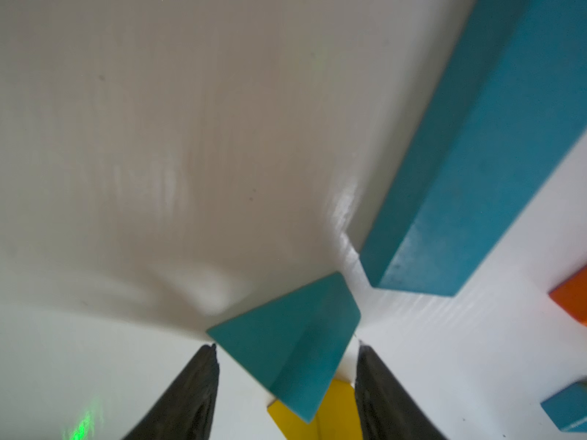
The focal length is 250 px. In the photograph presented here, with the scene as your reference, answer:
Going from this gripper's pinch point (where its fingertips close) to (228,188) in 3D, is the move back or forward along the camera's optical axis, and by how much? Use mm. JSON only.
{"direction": "back", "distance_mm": 27}

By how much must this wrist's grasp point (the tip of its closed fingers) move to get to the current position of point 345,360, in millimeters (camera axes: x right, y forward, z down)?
(28, 25, 14)

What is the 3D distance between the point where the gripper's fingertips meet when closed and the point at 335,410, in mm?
44

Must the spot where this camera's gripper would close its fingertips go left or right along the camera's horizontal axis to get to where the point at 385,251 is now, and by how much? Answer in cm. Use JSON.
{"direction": "right", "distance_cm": 2.9}

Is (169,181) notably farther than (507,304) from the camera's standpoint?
No

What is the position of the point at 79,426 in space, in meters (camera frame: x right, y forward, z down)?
(-0.116, 0.129, 0.104)

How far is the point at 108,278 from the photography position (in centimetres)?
8.1

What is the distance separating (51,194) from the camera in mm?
64

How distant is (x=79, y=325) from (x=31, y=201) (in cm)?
5.0

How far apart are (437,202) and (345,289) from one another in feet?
0.144

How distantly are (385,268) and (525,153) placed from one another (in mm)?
40

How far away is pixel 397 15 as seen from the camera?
5.2 cm

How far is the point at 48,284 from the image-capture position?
0.079 meters

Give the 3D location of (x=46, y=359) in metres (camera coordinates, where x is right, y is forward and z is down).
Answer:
(-0.102, 0.098, 0.054)

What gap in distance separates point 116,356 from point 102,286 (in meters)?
0.040

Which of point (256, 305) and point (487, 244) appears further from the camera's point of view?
point (256, 305)

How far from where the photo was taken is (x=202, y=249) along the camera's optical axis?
0.078m

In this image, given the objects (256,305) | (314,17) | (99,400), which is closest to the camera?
(314,17)

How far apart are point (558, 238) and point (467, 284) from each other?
0.032 metres

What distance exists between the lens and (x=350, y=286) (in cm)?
9.4

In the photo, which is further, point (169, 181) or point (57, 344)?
point (57, 344)

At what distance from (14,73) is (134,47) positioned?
1.02 inches

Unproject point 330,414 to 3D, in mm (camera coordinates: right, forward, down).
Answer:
(16, 113, 83)

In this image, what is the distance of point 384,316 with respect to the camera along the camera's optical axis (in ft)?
0.343

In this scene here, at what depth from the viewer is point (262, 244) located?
0.262 feet

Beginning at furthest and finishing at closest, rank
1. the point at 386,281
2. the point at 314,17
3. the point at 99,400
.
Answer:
the point at 99,400, the point at 386,281, the point at 314,17

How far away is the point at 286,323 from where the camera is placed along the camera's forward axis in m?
0.085
